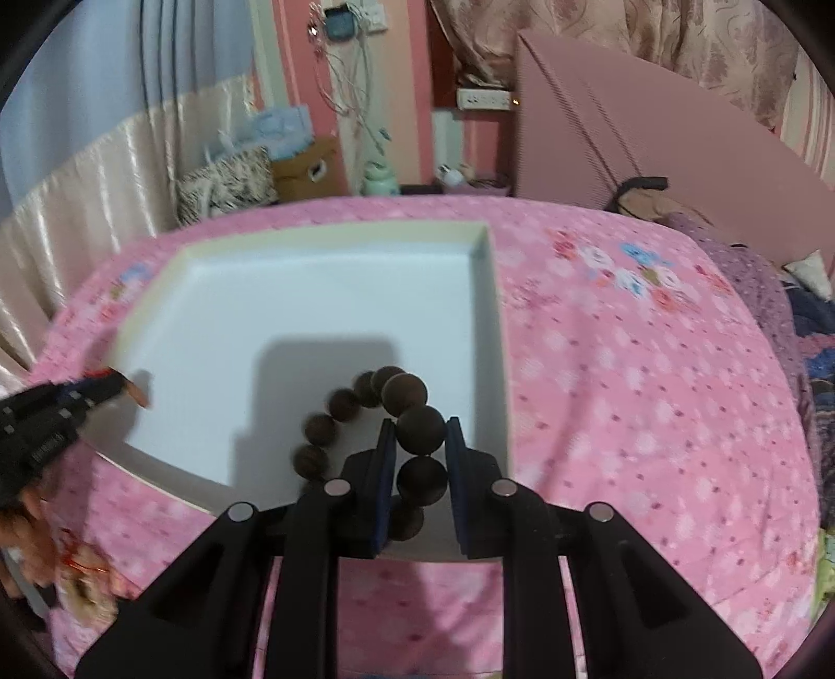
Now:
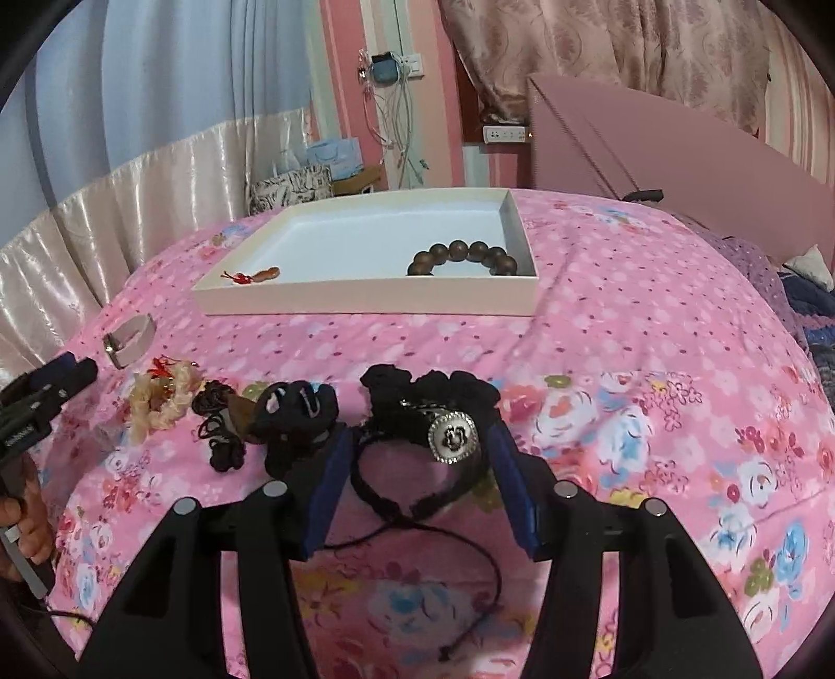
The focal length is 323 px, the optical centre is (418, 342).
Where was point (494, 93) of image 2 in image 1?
[474, 51]
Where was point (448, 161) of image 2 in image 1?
[413, 131]
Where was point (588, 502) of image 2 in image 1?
on the gripper
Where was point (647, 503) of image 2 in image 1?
on the gripper
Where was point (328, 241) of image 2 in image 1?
[219, 321]
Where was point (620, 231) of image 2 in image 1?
[652, 311]
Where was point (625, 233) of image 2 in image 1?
[658, 318]
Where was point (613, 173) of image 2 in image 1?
[614, 154]
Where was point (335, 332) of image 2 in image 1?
hidden
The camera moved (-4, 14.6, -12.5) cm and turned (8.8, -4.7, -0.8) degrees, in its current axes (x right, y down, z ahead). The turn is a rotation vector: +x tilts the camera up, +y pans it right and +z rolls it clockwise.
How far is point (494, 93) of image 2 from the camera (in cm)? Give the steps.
Match in image 1: (474, 51)
Lens distortion: too large to triangulate
Estimated depth ≈ 80.5 cm
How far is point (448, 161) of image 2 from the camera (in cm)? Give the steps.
Match in image 1: (413, 131)
Lens distortion: too large to triangulate
Estimated depth ≈ 101.3 cm
